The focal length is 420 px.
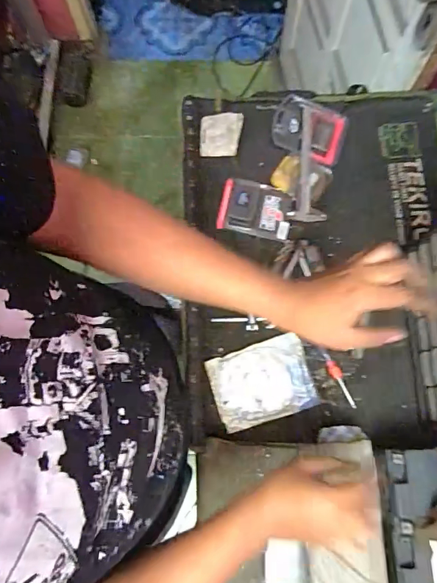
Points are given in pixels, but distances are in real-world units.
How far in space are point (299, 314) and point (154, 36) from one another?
5.795ft

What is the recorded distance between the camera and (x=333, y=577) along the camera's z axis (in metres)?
0.557

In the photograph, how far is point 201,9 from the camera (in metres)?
1.877

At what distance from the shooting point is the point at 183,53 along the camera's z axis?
1768 mm

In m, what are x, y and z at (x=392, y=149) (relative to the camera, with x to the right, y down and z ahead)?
(0.328, -0.264, 0.810)

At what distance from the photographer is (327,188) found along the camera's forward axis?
0.777m

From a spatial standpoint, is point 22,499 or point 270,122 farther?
point 270,122

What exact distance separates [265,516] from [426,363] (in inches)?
15.25

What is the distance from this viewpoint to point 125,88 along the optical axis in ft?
5.678

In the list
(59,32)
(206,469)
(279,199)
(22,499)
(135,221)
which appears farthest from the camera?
(59,32)

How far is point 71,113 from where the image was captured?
170.9 centimetres

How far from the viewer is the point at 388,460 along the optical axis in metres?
0.577

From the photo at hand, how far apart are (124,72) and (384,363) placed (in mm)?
1573

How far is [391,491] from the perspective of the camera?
0.577m

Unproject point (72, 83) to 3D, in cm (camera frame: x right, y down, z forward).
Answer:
(-56.0, -79.2, 168.0)

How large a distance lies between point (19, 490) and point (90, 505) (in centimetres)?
6.4

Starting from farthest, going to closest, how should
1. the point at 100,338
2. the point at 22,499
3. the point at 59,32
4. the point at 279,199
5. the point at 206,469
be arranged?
the point at 59,32 > the point at 279,199 > the point at 206,469 > the point at 100,338 > the point at 22,499

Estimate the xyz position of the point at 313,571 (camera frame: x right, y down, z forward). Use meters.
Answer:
(0.131, 0.388, 0.565)

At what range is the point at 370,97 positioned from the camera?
0.828m

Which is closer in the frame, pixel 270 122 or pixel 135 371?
pixel 135 371

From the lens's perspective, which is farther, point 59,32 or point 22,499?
point 59,32

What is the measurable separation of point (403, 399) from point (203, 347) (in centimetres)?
33.5

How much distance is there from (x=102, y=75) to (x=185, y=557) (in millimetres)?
1780
